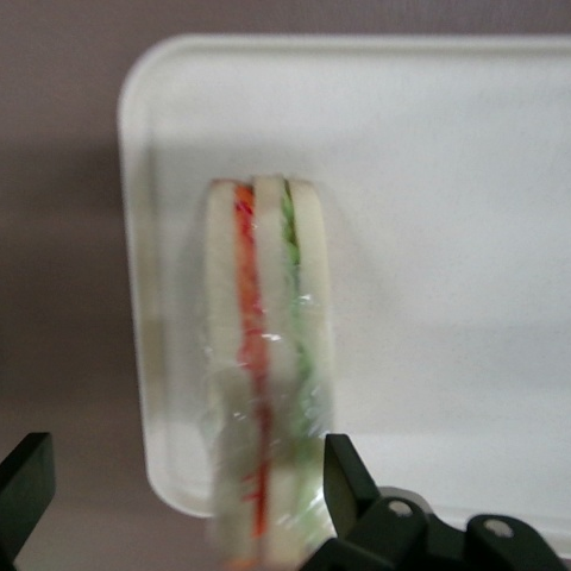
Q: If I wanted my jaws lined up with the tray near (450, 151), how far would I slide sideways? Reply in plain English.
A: My estimate is 11 cm right.
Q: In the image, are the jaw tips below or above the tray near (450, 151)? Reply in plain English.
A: In the image, the jaw tips are below the tray near (450, 151).
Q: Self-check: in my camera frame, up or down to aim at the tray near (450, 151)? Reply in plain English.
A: Direction: up.
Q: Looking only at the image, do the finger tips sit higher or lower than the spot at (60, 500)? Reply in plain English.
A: The finger tips are higher in the image.
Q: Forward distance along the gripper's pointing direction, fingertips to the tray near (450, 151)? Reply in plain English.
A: That'd be 5 cm.
